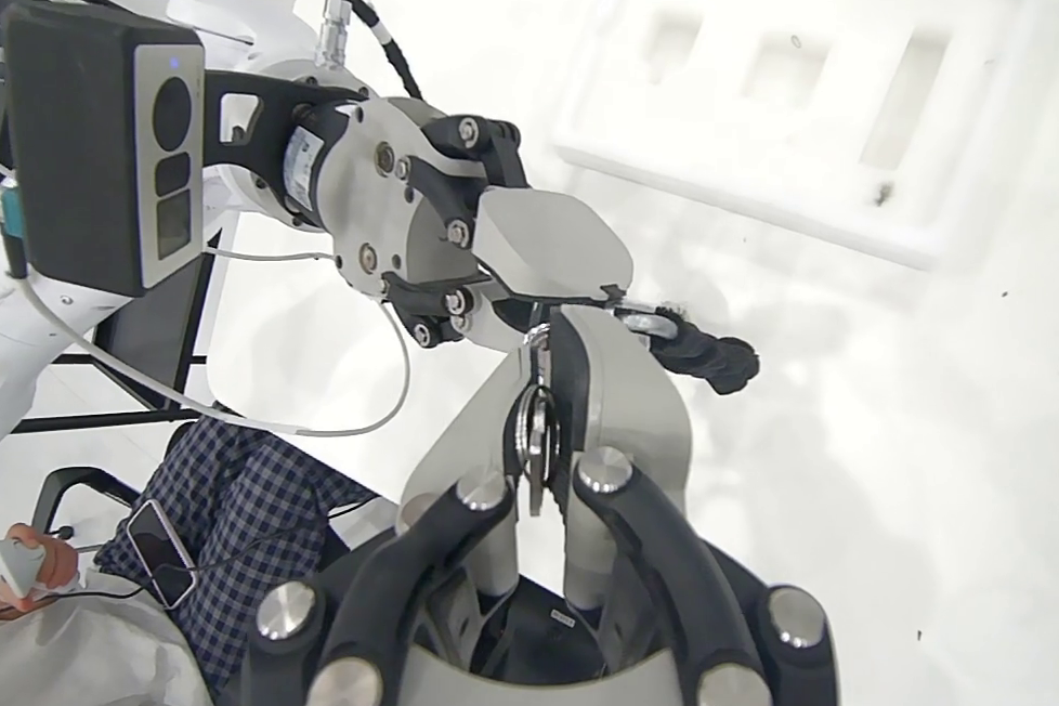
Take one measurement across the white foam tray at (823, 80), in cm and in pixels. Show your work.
Real size ≈ 31.4 cm
Edges: (598, 1), (998, 122)
Apparent size = sqrt((998 - 598)^2 + (122 - 1)^2) = 418 px
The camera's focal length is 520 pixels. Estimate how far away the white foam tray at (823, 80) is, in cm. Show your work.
Distance from the camera = focal length * real size / apparent size = 520 * 31.4 / 418 = 39.1 cm
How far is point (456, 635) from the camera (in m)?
0.081
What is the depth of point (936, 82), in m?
0.331
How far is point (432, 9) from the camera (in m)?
0.535
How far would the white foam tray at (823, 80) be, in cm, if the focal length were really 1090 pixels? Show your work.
Distance from the camera = focal length * real size / apparent size = 1090 * 31.4 / 418 = 81.9 cm
